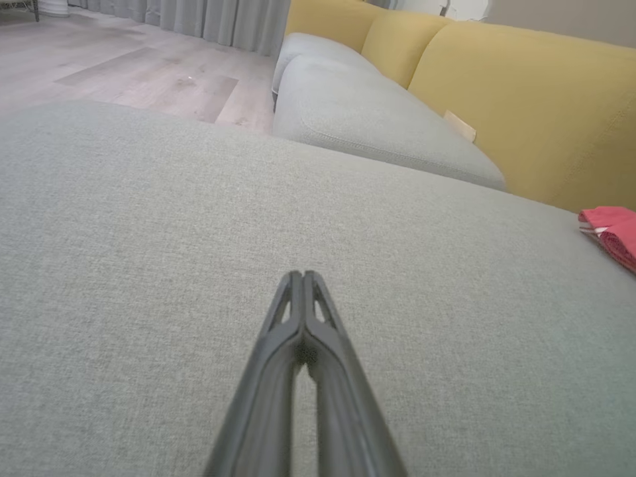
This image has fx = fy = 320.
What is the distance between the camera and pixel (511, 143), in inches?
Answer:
35.2 inches
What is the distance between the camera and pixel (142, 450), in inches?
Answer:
5.5 inches
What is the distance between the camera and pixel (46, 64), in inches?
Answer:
59.7 inches
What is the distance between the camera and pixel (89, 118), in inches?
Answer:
14.4 inches
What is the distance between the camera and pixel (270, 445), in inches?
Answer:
2.1 inches
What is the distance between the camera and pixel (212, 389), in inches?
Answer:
6.6 inches
